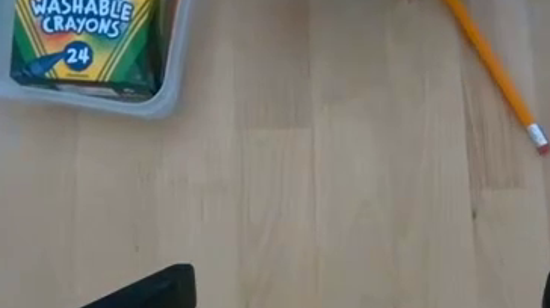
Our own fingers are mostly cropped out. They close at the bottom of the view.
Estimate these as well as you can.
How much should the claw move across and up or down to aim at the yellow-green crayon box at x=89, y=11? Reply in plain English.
Jog 5.3 inches to the left and 2.6 inches up.

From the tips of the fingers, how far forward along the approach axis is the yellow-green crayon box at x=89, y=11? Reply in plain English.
Something like 7.1 inches.

